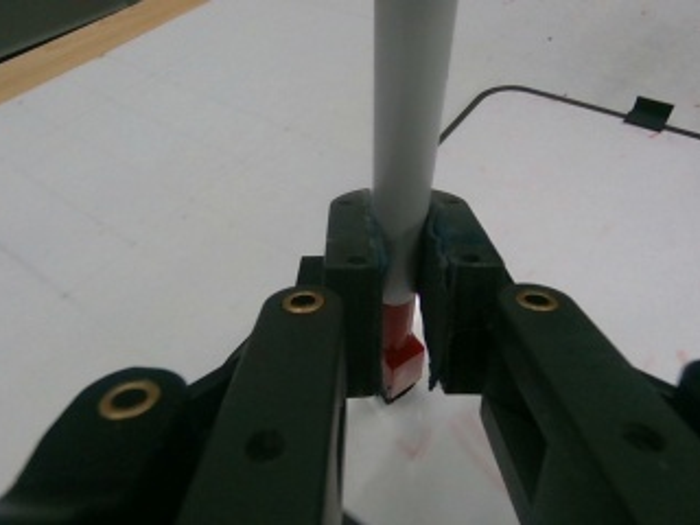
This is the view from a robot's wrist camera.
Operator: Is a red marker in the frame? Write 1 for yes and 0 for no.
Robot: 1
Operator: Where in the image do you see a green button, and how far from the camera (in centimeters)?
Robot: no green button visible
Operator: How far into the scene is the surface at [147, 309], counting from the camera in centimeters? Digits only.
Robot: 16.8
